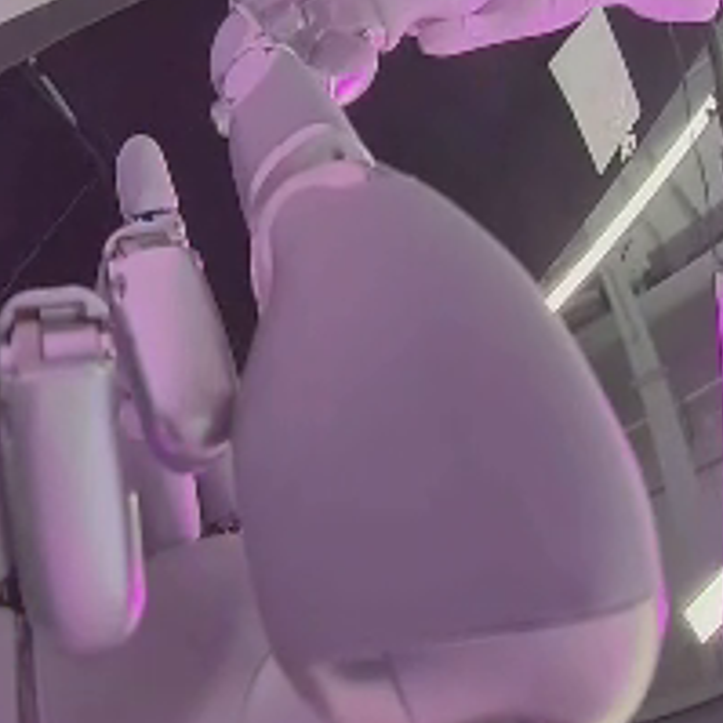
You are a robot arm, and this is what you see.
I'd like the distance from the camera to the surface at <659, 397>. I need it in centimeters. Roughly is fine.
246 cm.

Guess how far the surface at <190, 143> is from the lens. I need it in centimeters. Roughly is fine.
Close to 97 cm.

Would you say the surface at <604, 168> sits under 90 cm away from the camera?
Nope

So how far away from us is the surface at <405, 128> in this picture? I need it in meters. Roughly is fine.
About 1.06 m from the camera.

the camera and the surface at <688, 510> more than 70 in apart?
Yep

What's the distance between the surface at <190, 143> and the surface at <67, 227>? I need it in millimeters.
Somewhere around 308 mm.

